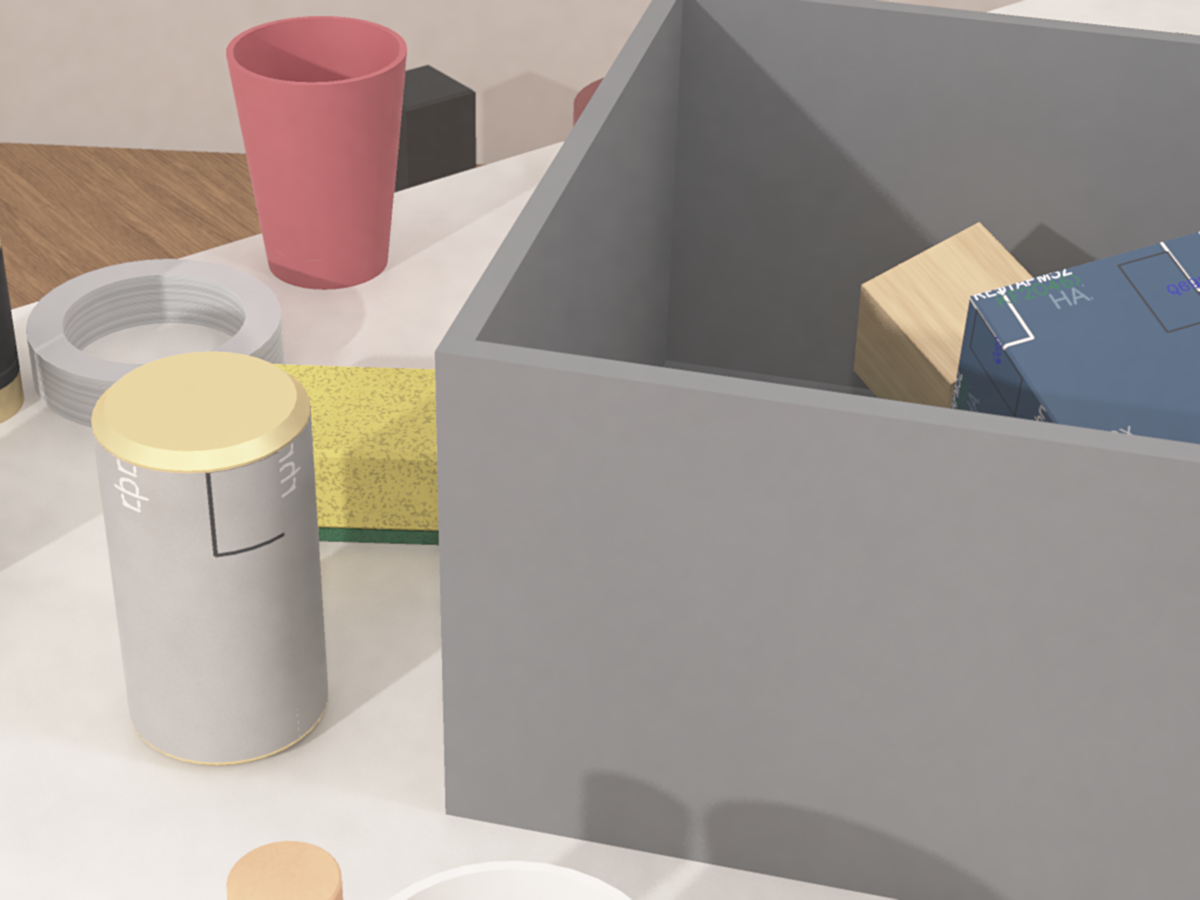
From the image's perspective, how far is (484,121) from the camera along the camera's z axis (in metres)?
3.191

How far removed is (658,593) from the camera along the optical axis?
0.593 m

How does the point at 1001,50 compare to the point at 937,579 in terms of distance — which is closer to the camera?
the point at 937,579

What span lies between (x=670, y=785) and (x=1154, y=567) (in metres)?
0.165

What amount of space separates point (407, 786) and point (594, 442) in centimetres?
16.1

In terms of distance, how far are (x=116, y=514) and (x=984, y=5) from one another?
2.605 meters

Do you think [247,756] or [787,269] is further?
[787,269]

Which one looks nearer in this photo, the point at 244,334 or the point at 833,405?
the point at 833,405

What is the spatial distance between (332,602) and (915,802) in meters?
0.240

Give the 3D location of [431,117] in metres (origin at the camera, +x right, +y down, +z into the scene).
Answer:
(-0.212, -0.419, 2.622)

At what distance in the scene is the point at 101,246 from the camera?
2.974m

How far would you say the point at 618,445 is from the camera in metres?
0.570

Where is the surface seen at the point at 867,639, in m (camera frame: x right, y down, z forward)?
(0.075, 0.053, 0.584)

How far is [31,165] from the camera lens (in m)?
3.190

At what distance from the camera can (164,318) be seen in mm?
917

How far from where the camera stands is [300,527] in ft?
2.113

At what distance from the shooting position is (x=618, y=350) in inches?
30.87
